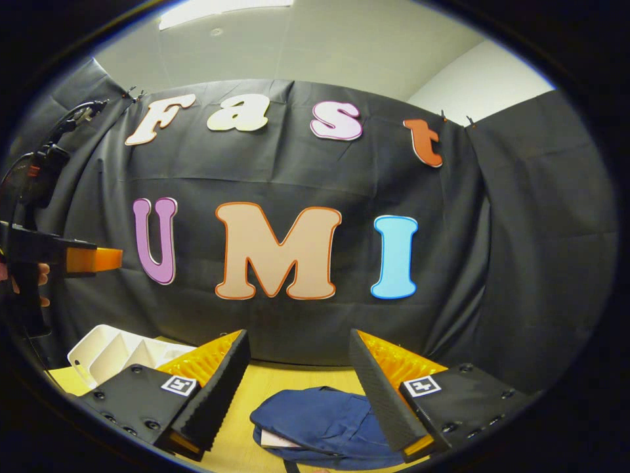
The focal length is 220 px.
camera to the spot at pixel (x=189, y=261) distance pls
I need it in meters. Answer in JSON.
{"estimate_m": 0.537}
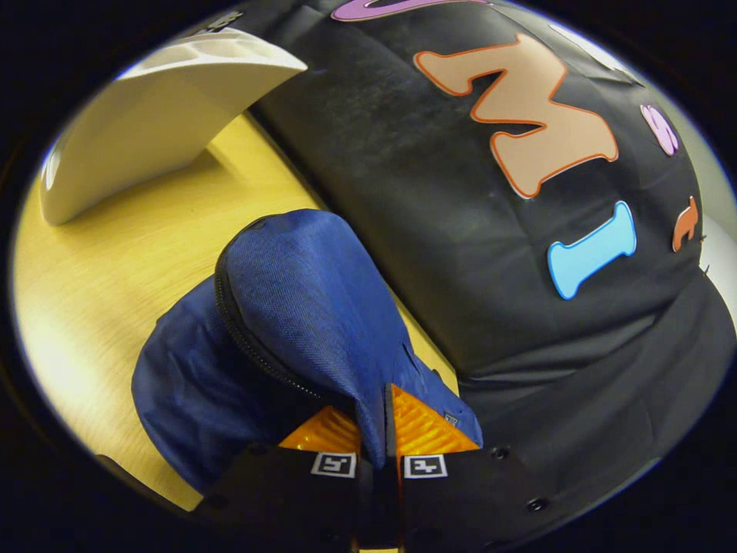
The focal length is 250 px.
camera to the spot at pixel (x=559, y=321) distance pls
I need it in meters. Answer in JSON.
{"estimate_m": 0.470}
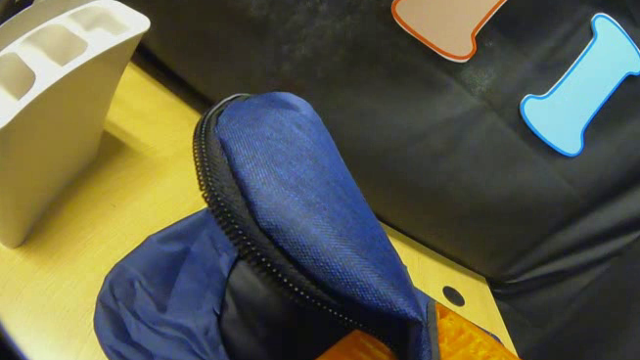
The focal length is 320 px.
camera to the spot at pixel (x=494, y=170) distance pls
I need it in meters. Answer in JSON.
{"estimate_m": 0.465}
